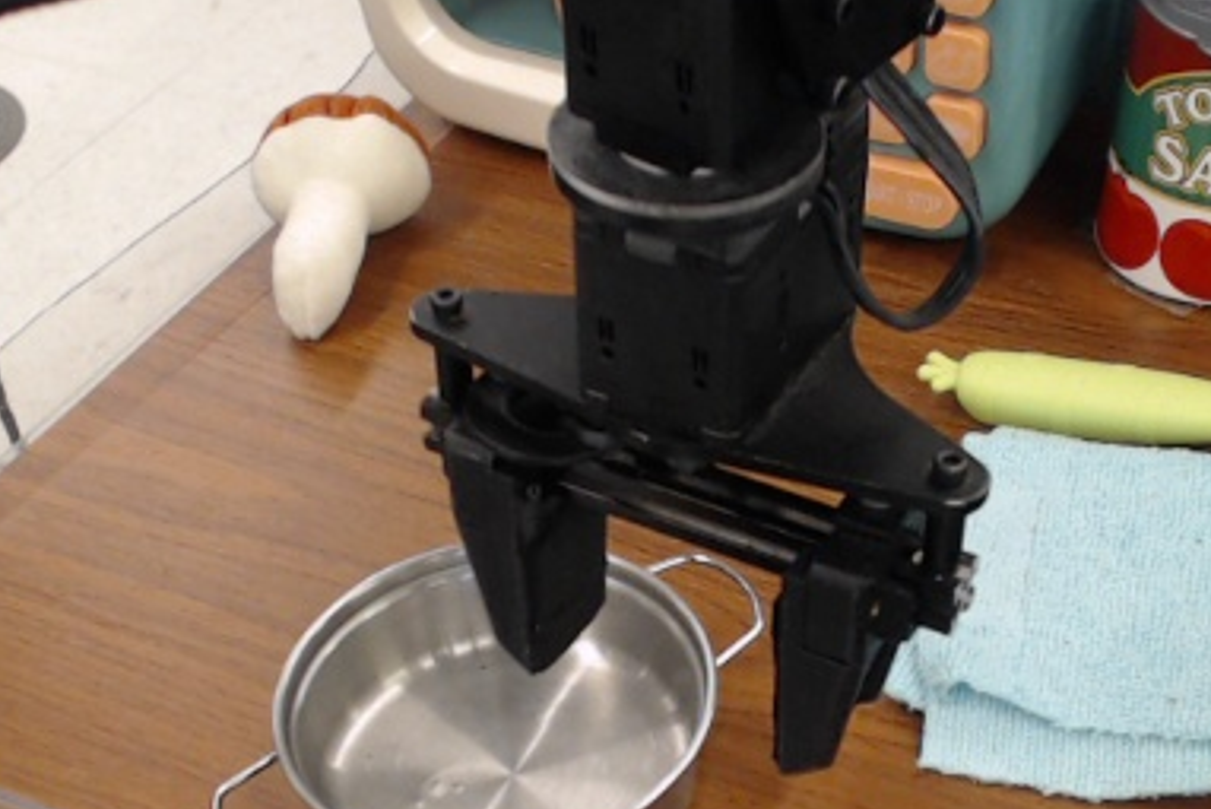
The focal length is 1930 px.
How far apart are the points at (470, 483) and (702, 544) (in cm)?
4.0
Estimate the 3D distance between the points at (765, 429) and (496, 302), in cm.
5.5
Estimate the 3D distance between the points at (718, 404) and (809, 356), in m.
0.027
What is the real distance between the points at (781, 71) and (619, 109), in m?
0.023
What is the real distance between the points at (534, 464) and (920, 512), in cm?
7.2
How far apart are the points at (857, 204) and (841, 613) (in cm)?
6.6
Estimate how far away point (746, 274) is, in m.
0.276
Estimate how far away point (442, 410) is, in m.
0.331
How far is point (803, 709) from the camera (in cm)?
32.3
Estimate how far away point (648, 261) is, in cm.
28.0
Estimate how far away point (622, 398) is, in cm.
30.0
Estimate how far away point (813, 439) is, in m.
0.300
